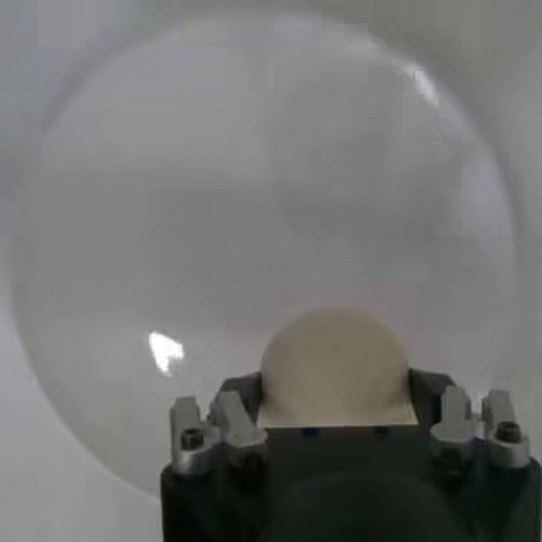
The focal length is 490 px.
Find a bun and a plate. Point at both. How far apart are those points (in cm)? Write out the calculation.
Bun: pixel (335, 364), depth ≈ 23.2 cm
Plate: pixel (146, 221), depth ≈ 33.8 cm
Offset across the image ≈ 15.2 cm
Depth offset = 33.8 − 23.2 = 10.6 cm
Straight-line distance = √(offset across the image² + depth offset²) = √(15.2² + 10.6²) = 18.5 cm
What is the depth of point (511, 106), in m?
0.37
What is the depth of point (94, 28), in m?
0.34
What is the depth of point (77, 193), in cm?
33.0
